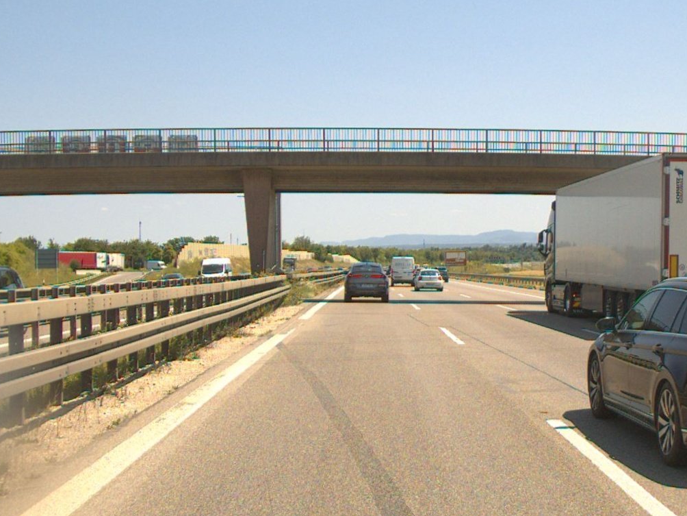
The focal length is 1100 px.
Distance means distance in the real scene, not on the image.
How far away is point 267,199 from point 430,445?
40102 millimetres

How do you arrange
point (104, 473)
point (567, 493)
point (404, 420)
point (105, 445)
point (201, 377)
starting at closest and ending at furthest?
1. point (567, 493)
2. point (104, 473)
3. point (105, 445)
4. point (404, 420)
5. point (201, 377)

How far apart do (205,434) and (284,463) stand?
1610 millimetres

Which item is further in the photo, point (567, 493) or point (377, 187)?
point (377, 187)

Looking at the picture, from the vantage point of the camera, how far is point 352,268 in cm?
4838

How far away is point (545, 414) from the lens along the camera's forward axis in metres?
11.9

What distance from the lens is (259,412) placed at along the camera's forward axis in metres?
12.1

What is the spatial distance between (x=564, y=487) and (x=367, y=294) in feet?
128

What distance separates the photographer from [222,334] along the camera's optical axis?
24951 mm

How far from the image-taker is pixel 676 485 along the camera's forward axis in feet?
26.3

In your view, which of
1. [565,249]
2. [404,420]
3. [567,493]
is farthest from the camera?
[565,249]

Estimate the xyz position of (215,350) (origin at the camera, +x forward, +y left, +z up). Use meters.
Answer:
(21.65, 2.49, -1.71)

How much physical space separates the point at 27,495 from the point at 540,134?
4290cm

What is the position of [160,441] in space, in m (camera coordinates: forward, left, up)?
(10.05, 1.65, -1.57)

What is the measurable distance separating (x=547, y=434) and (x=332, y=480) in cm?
306

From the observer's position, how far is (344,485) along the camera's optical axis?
8.10 meters

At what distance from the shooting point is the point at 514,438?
10194 millimetres

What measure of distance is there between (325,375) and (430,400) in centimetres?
341

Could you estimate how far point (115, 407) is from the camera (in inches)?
495

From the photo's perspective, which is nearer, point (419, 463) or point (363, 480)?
point (363, 480)

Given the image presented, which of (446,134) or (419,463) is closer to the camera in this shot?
(419,463)

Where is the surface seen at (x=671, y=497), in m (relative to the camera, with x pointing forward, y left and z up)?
(7.59, -2.28, -1.58)

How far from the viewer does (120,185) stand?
50.0 meters
